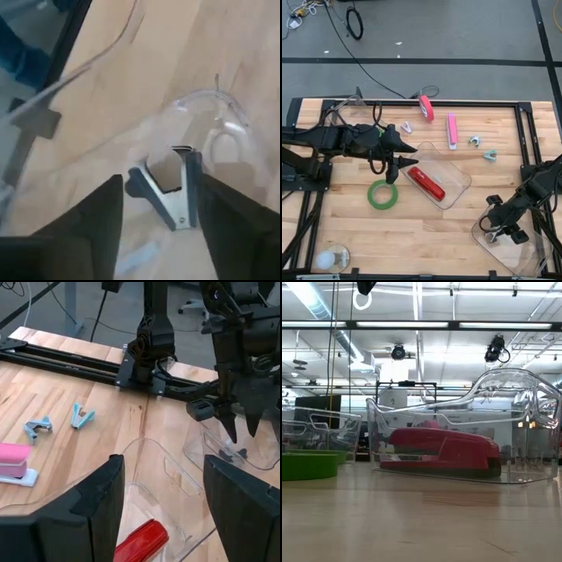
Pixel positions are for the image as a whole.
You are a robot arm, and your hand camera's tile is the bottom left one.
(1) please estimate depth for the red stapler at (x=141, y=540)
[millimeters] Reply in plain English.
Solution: The estimated depth of the red stapler at (x=141, y=540) from the camera is 339 mm.
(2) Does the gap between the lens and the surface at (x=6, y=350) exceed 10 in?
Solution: Yep.
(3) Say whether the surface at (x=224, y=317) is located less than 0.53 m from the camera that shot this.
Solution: Yep.
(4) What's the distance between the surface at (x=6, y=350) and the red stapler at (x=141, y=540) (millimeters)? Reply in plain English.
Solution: The real-world distance between the surface at (x=6, y=350) and the red stapler at (x=141, y=540) is approximately 573 mm.
